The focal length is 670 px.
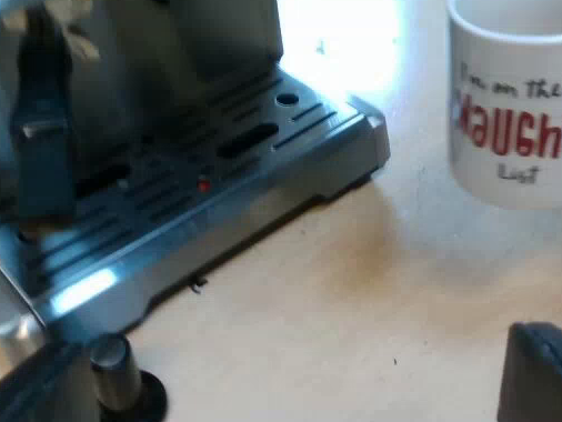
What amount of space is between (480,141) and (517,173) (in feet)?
0.074

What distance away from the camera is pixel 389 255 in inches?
19.39

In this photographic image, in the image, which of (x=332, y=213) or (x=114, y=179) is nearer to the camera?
(x=114, y=179)

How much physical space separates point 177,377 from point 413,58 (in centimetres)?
41.9

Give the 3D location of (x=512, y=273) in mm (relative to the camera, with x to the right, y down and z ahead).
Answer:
(164, 45, 481)

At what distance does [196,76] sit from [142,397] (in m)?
0.261

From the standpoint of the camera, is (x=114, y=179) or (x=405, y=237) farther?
(x=405, y=237)

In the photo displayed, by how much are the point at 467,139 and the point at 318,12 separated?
0.469m

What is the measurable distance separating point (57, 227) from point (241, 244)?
24.7cm

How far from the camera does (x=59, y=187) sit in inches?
10.30

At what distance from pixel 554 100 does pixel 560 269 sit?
23.3 centimetres

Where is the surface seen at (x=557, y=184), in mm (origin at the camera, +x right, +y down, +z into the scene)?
(129, -12, 317)

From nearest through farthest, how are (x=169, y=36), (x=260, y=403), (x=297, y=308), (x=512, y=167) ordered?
(x=512, y=167), (x=260, y=403), (x=297, y=308), (x=169, y=36)

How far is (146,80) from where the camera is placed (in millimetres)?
501

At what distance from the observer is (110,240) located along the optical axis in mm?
426

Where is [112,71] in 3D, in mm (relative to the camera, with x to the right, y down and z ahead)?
(-117, -97, 475)

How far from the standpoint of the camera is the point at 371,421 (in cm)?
39.7

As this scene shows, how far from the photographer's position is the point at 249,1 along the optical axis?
53.7 centimetres

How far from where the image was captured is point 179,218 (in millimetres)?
442

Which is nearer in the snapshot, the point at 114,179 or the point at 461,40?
the point at 461,40

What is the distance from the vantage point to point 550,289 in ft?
1.544

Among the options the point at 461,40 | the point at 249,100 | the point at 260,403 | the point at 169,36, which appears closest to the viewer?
the point at 461,40

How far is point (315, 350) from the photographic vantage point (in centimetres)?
43.3
